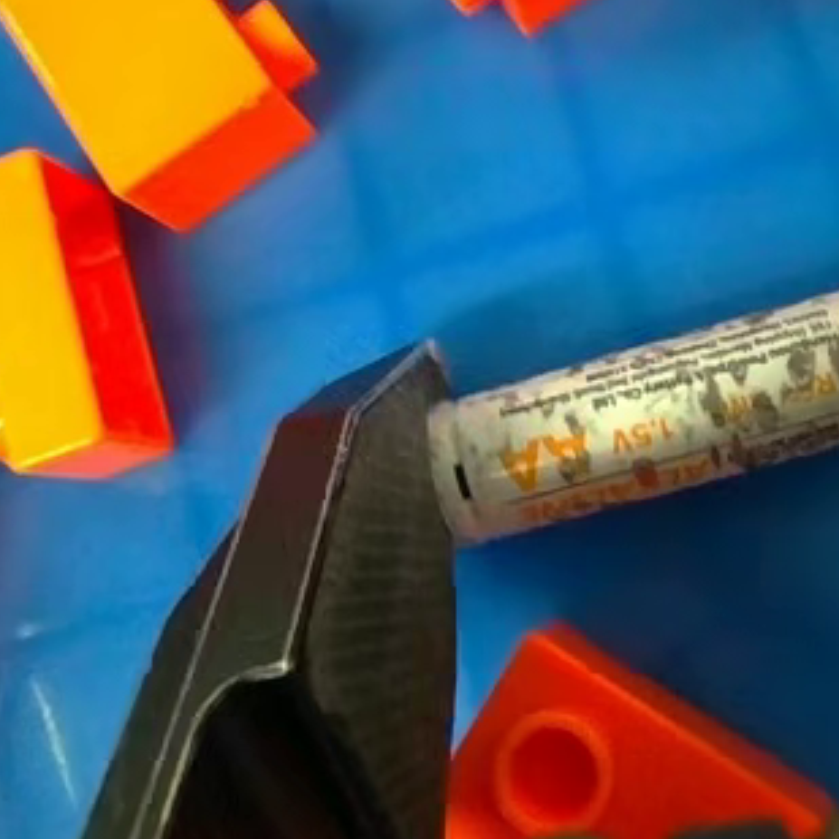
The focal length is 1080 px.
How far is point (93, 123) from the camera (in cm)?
10.7
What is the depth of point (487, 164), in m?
0.119
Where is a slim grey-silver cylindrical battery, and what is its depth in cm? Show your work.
Pixel: (674, 411)
Edge pixels: (665, 341), (703, 482)
Size in pixels = sqrt((703 - 665)^2 + (482 - 341)^2) = 146 px
Physical size ≈ 1.3 cm
Depth = focal length * physical size / size in pixels = 1080 * 1.3 / 146 = 9.6 cm
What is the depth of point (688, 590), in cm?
10.6
